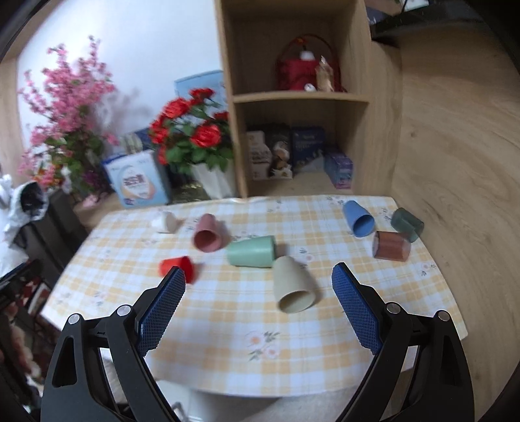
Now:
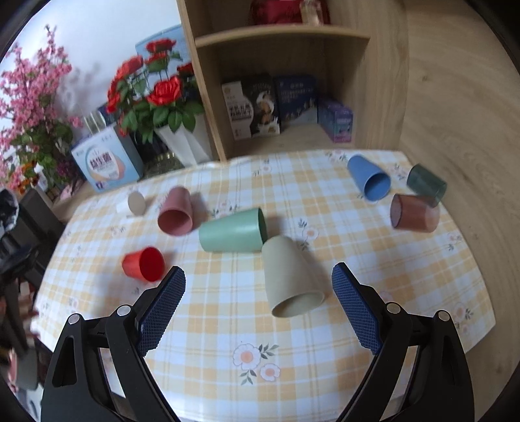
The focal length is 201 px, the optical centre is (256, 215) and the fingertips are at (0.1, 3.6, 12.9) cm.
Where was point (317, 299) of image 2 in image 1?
[310, 302]
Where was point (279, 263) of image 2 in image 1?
[285, 272]
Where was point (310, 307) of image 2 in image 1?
[304, 307]
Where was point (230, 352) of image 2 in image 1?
[243, 336]
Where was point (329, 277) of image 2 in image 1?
[320, 289]
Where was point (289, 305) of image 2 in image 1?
[289, 304]
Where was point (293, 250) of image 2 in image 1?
[295, 266]
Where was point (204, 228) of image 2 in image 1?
[231, 247]
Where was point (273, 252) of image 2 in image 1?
[280, 266]
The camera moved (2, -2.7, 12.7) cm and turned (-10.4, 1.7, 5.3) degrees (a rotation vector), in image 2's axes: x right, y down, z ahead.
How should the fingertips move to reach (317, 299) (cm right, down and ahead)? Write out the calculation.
In image 1: (310, 302)
Lens distortion: small
With the camera's turn undone = (310, 302) rotated by (10.4, -1.7, -5.3) degrees = (306, 256)
Disparity in y = 256 - 299 = -43 px
Pixels from centre = 256 - 215 = 41 px
Depth = (focal length * move down - pixels from centre * move ahead) / disparity = (201 * (-2.7) - 41 * 12.7) / (-43) = (-542.7 - 520.7) / (-43) = -1063.4 / (-43) = 24.7 cm
Right of the camera: about 8.2 cm
Down from the camera: about 11.4 cm
From the fingertips = (right, down, depth) - fingertips = (8.2, 11.4, 24.7) - (0.1, 3.6, 12.9) = (8.1, 7.8, 11.8) cm
Between the fingers? no
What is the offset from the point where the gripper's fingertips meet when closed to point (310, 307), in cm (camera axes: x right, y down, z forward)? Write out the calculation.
In image 1: (304, 307)
Lens distortion: noticeable, but triangulation still works here
With the camera's turn undone = (304, 307) rotated by (10.4, -1.7, -5.3) degrees = (301, 261)
Disparity in y = 261 - 307 = -46 px
Pixels from centre = 261 - 215 = 46 px
Depth = (focal length * move down - pixels from centre * move ahead) / disparity = (201 * (-2.7) - 46 * 12.7) / (-46) = (-542.7 - 584.2) / (-46) = -1126.9 / (-46) = 24.5 cm
Right of the camera: about 7.2 cm
Down from the camera: about 12.3 cm
From the fingertips = (right, down, depth) - fingertips = (7.2, 12.3, 24.5) - (0.1, 3.6, 12.9) = (7.1, 8.7, 11.6) cm
Between the fingers? no
